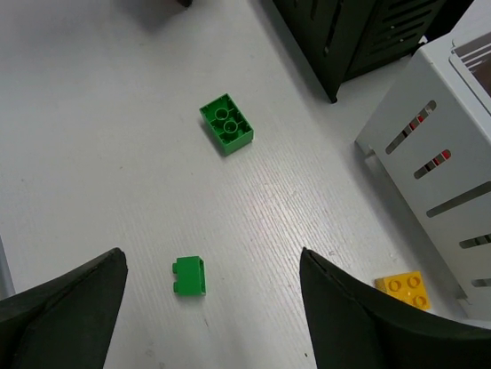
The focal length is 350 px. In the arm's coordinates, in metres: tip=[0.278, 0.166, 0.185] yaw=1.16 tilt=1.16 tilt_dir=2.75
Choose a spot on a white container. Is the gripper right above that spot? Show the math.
White container: at (439, 131)
Where the gripper would land: (228, 287)
Error right in the image ≈ 0.145 m
Error up in the image ≈ 0.095 m
Image right, in the arm's axes = (cos(yaw), sin(yaw)) = (cos(1.16), sin(1.16)) = (0.399, 0.917)
Image up, in the arm's axes = (-sin(yaw), cos(yaw)) = (-0.917, 0.399)
Move = error right * image right + error up * image up = 0.145 * (0.399, 0.917) + 0.095 * (-0.917, 0.399) = (-0.029, 0.171) m
Target = tip + move = (0.278, 0.166) + (-0.029, 0.171) = (0.249, 0.337) m
Length of the move = sqrt((-0.029)^2 + 0.171^2) = 0.173 m
Lined up (within 0.02 m)? 0.173 >= 0.02, so no
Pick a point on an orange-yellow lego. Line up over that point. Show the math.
Orange-yellow lego: at (407, 288)
Where the gripper would land: (228, 287)
Error right in the image ≈ 0.150 m
Error up in the image ≈ -0.002 m
Image right, in the arm's axes = (cos(yaw), sin(yaw)) = (cos(1.16), sin(1.16)) = (0.399, 0.917)
Image up, in the arm's axes = (-sin(yaw), cos(yaw)) = (-0.917, 0.399)
Move = error right * image right + error up * image up = 0.150 * (0.399, 0.917) + (-0.002) * (-0.917, 0.399) = (0.062, 0.137) m
Target = tip + move = (0.278, 0.166) + (0.062, 0.137) = (0.340, 0.303) m
Length of the move = sqrt(0.062^2 + 0.137^2) = 0.150 m
Already lined up (within 0.02 m)? 0.150 >= 0.02, so no
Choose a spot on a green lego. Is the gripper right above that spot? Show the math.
Green lego: at (228, 124)
Where the gripper would land: (228, 287)
Error right in the image ≈ 0.000 m
Error up in the image ≈ 0.150 m
Image right, in the arm's axes = (cos(yaw), sin(yaw)) = (cos(1.16), sin(1.16)) = (0.399, 0.917)
Image up, in the arm's axes = (-sin(yaw), cos(yaw)) = (-0.917, 0.399)
Move = error right * image right + error up * image up = 0.000 * (0.399, 0.917) + 0.150 * (-0.917, 0.399) = (-0.138, 0.060) m
Target = tip + move = (0.278, 0.166) + (-0.138, 0.060) = (0.140, 0.226) m
Length of the move = sqrt((-0.138)^2 + 0.060^2) = 0.150 m
Lined up (within 0.02 m)? 0.150 >= 0.02, so no
